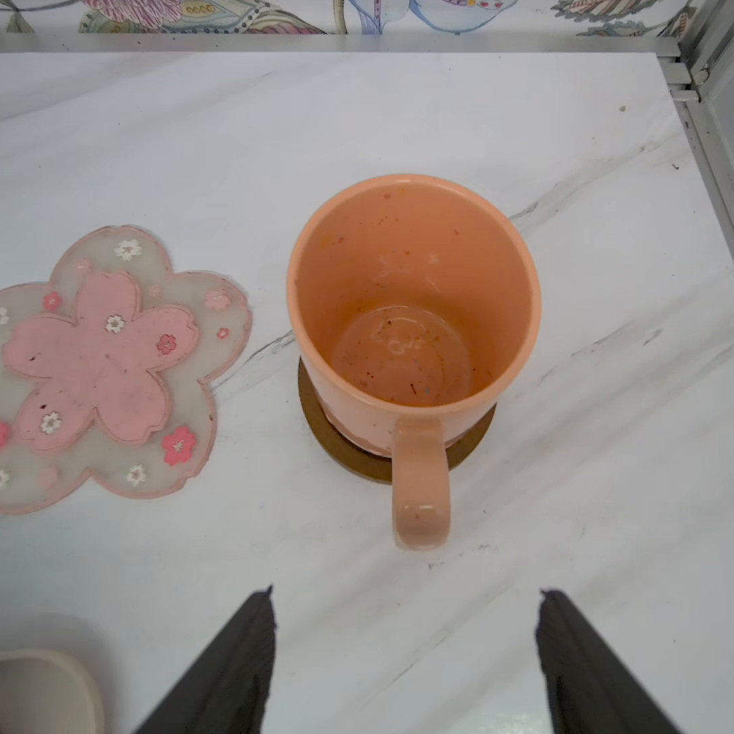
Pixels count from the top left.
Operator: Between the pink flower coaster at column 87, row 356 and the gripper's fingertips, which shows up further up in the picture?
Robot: the pink flower coaster at column 87, row 356
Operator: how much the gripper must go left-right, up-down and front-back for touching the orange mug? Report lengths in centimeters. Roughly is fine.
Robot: 1 right, then 1 up, then 16 forward
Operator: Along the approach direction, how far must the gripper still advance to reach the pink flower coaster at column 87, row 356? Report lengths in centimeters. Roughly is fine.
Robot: 16
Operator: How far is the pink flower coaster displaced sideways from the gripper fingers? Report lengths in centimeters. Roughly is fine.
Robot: 17 left
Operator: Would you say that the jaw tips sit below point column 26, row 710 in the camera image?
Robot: no
